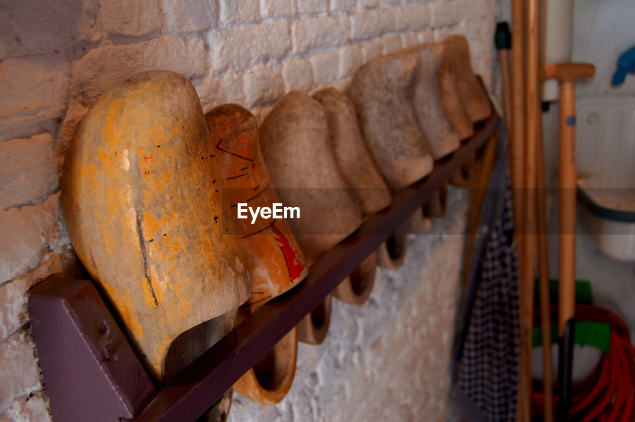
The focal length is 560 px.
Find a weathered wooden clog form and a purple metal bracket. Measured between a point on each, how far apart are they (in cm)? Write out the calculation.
Weathered wooden clog form: at (153, 212), depth ≈ 38.5 cm
Purple metal bracket: at (84, 354), depth ≈ 38.5 cm
Gap in the image plane ≈ 10.8 cm
Depth gap = 38.5 - 38.5 = 0.0 cm
Total distance = √(gap in the image plane² + depth gap²) = √(10.8² + 0.0²) = 10.8 cm
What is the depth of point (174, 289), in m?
0.395
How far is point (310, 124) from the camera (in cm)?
56.3
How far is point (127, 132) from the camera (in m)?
0.376
